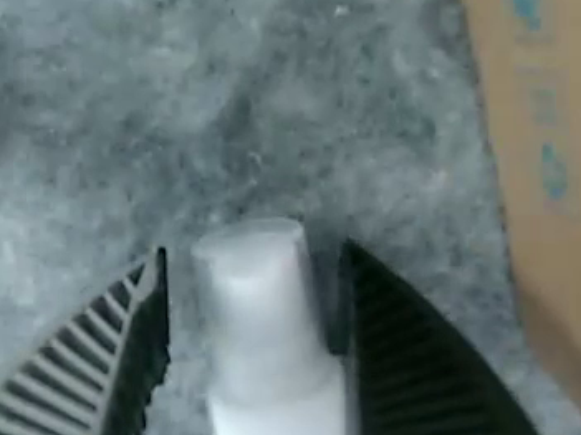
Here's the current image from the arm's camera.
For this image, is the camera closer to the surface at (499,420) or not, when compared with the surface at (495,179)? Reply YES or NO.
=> YES.
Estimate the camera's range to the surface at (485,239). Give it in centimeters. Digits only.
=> 13.0
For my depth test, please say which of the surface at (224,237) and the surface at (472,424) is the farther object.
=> surface at (224,237)
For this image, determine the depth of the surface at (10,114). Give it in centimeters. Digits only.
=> 12.2
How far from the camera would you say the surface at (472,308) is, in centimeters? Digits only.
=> 13.2
